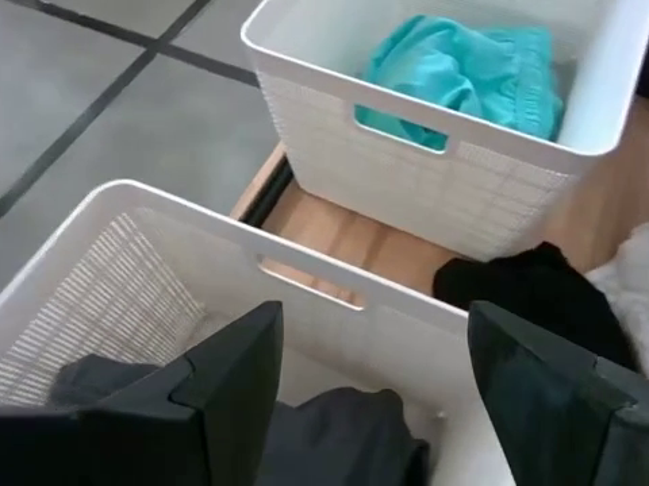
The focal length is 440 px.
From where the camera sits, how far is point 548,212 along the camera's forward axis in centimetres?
35.8

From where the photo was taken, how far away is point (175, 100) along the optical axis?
1.819m

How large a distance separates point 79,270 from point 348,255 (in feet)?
0.906

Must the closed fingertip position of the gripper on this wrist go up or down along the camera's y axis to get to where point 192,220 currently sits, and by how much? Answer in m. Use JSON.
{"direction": "up", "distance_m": 0.035}

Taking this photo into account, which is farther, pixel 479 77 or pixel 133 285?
pixel 479 77

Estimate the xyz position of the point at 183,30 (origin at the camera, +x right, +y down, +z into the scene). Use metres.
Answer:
(-0.648, -0.979, 2.037)

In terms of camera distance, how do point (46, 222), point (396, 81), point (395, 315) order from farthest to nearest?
1. point (46, 222)
2. point (396, 81)
3. point (395, 315)

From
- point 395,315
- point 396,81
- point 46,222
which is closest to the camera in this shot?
point 395,315

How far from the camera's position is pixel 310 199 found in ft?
1.764

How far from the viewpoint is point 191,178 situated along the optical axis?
1.618 metres

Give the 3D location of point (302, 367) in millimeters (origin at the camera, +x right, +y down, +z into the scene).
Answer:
(-22, 123, 431)

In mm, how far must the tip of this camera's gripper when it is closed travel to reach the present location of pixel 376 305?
163

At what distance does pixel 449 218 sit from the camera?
16.80 inches

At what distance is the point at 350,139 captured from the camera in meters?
0.385

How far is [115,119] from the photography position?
1.790 meters

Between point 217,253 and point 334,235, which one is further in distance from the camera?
point 334,235

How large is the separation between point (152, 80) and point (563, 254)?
1877 mm

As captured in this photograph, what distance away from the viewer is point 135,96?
184.3 cm

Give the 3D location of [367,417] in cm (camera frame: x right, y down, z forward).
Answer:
(3.5, 14.3, 35.5)

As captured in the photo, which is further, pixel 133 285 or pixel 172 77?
pixel 172 77

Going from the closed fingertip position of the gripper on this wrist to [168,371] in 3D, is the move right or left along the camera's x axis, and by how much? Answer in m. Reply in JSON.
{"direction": "left", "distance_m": 0.039}

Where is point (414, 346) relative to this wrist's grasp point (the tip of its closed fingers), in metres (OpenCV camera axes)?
(0.047, 0.050, 0.185)

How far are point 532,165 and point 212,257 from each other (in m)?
0.243

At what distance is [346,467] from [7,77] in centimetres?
231.7

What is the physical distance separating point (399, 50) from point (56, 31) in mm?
2228

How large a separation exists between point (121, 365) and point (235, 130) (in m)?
1.504

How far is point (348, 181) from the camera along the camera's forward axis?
45.7 centimetres
